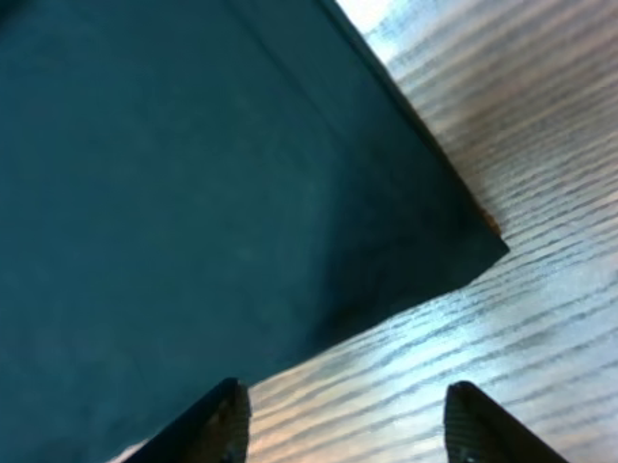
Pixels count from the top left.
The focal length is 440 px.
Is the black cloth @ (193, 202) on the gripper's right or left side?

Left, judging by the image.

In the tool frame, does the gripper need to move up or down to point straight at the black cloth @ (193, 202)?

It's up.

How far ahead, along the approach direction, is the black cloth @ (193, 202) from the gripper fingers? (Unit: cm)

About 6.3cm.

